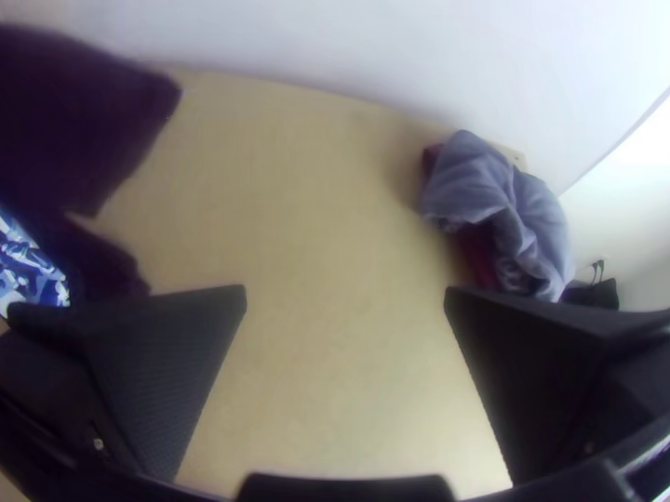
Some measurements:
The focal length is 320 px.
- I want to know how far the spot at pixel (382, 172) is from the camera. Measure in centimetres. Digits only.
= 43
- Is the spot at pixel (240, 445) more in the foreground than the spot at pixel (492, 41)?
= Yep.
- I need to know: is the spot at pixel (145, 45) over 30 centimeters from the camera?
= Yep.
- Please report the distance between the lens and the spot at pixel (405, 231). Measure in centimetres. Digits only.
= 40
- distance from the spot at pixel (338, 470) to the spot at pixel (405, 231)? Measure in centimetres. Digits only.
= 31
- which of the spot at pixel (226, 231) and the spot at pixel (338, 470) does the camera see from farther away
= spot at pixel (226, 231)
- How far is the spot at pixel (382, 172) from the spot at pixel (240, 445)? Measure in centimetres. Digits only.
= 39
